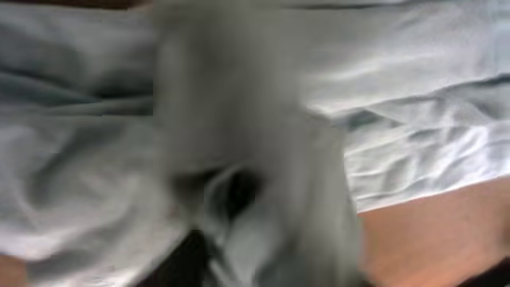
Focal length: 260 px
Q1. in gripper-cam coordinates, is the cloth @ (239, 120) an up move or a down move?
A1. That's a move up.

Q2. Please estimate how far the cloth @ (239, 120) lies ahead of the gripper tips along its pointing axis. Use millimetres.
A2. Approximately 31 millimeters.

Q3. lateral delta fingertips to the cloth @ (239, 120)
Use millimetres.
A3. Around 6 millimeters to the left.

